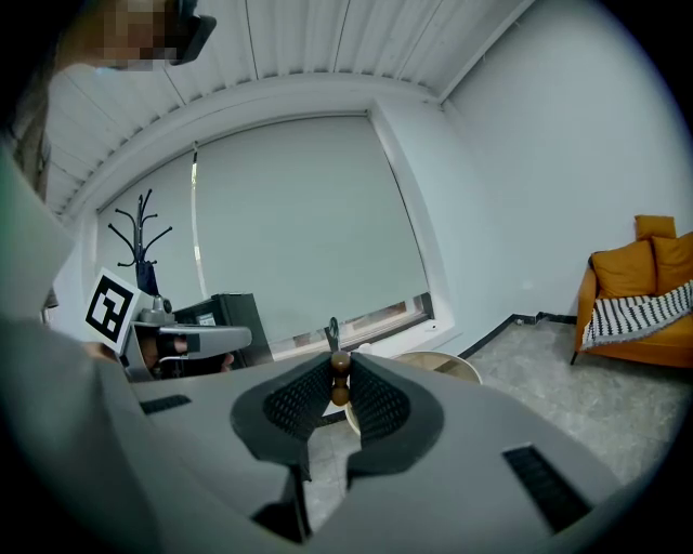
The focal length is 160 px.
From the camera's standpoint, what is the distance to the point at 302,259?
1.112 metres

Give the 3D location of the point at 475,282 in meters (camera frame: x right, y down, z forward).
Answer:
(1.075, 0.053, 1.164)

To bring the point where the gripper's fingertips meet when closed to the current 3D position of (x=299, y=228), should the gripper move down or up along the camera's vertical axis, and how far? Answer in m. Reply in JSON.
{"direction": "up", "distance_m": 0.392}

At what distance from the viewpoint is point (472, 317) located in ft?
3.783

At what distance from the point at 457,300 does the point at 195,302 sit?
6.482 feet

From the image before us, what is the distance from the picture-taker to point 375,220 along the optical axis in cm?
122.6

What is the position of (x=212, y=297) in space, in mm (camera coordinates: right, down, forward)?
(-490, 75, 501)

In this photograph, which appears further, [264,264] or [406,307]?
[406,307]

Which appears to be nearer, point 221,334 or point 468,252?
point 221,334

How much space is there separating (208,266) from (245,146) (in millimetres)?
1048

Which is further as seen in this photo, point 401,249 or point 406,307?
point 406,307

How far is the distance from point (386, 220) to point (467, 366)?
1103 mm

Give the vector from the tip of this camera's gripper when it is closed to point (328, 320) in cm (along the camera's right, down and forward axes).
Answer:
(-12.2, 25.9, 102.3)

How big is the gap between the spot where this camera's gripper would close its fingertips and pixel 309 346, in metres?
1.393

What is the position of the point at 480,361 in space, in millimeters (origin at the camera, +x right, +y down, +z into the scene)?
(1107, 710, 1051)

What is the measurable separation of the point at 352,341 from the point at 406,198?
1.287 m

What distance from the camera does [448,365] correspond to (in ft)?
2.361

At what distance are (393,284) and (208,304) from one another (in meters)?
1.139

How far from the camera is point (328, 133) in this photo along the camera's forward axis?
118.7cm

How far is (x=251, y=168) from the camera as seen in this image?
1.058 metres

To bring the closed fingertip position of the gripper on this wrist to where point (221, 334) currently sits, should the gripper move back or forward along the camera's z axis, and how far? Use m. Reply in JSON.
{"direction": "forward", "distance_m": 0.034}

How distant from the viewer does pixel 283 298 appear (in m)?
1.079

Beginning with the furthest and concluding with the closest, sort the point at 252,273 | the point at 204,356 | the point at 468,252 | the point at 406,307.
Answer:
the point at 406,307, the point at 468,252, the point at 252,273, the point at 204,356

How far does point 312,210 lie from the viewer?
1.136 metres

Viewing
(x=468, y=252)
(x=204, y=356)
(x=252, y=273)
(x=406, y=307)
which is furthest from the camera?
(x=406, y=307)

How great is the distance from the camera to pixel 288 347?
1.312 meters

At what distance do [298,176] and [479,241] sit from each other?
159.9 cm
